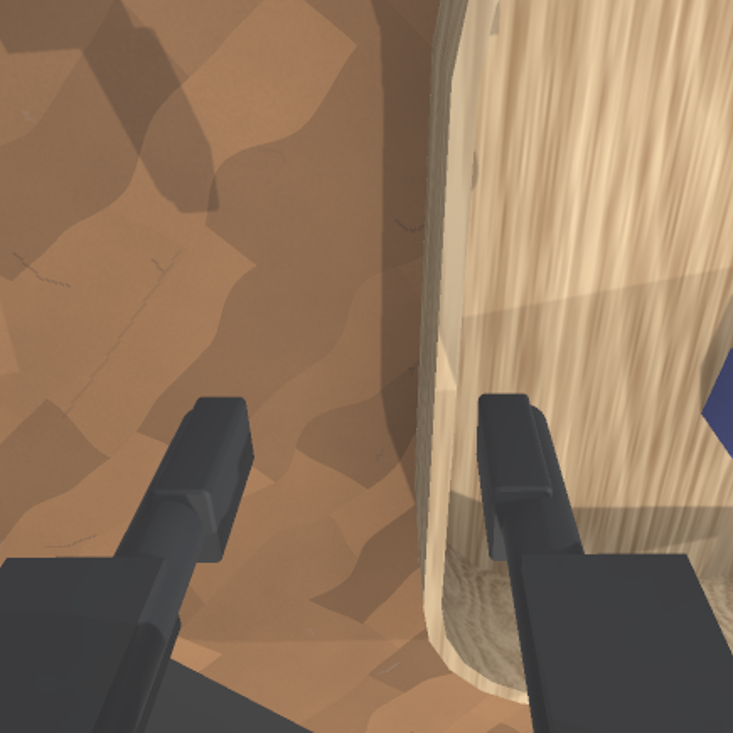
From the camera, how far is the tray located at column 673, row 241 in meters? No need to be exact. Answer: 0.15 m.
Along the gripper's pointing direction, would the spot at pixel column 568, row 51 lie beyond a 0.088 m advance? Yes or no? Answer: No.
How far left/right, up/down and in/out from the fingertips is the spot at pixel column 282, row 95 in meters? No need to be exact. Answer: Left by 0.02 m, up by 0.05 m, forward by 0.04 m.
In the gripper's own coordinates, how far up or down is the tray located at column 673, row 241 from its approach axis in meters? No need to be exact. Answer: Up by 0.02 m.
